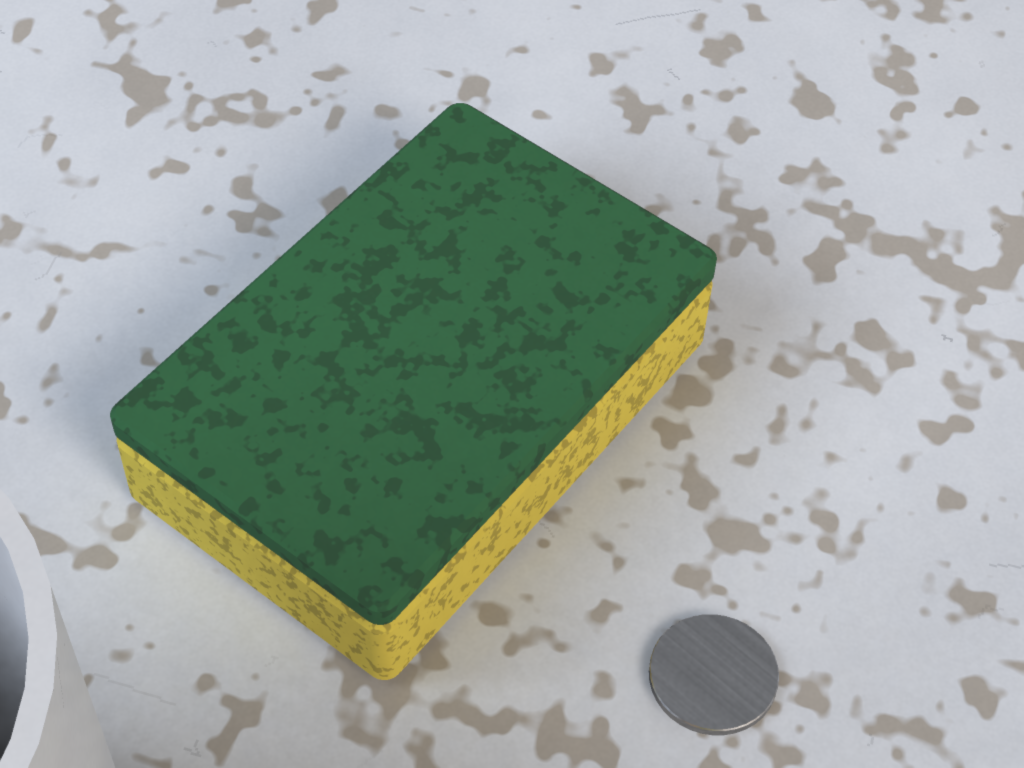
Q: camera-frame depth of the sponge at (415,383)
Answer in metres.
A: 0.308
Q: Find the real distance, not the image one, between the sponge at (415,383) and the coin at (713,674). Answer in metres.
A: 0.067
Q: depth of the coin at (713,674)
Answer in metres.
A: 0.305
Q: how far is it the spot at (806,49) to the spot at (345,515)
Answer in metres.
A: 0.157
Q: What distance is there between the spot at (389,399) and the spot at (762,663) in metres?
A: 0.073
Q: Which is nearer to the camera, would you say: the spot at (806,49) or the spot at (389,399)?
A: spot at (389,399)
